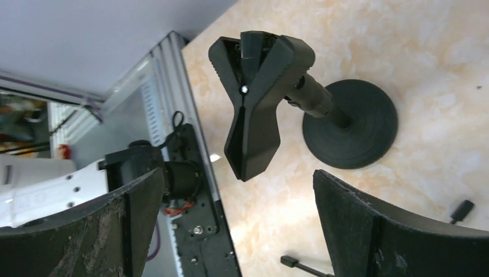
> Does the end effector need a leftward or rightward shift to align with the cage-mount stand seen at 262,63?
Right.
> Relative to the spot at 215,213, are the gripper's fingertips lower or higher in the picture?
The gripper's fingertips are higher in the picture.
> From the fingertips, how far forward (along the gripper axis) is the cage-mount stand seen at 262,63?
~1 inch.
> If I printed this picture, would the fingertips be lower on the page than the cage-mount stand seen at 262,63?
Yes.
